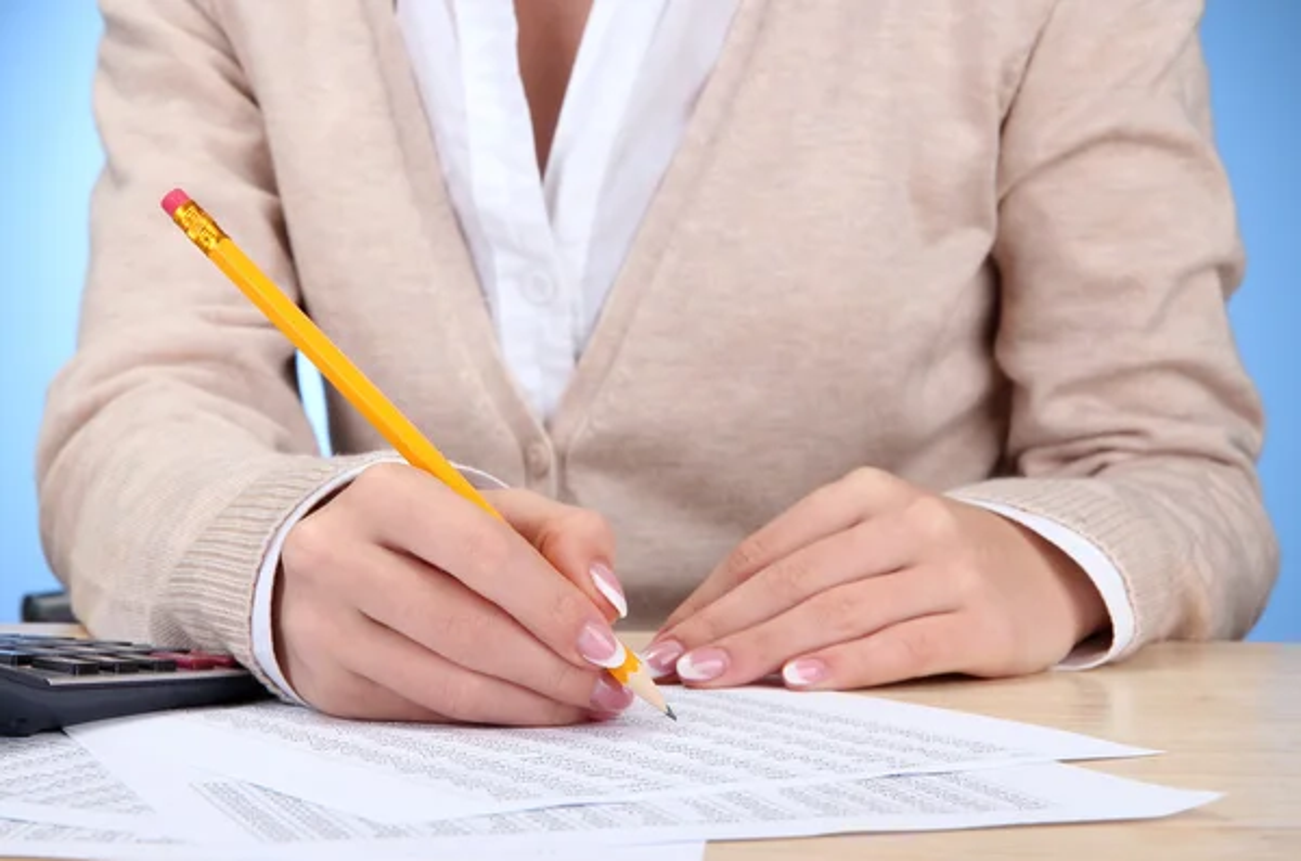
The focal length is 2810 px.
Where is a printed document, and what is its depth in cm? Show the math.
Position in the image: (582, 757)
Opposite edges: (70, 731), (1137, 749)
Apparent size = √((1137 - 70)² + (749 - 731)²) = 1067 px
Real size ≈ 26.5 cm
Distance = focal length × real size / apparent size = 2810 × 26.5 / 1067 = 69.8 cm
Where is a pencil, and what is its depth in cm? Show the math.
Position in the image: (354, 384)
Opposite edges: (168, 194), (675, 718)
Apparent size = √((675 - 168)² + (718 - 194)²) = 729 px
Real size ≈ 19.4 cm
Distance = focal length × real size / apparent size = 2810 × 19.4 / 729 = 74.8 cm
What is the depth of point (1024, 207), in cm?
105.8
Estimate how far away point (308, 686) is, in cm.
76.2
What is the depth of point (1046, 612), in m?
0.85
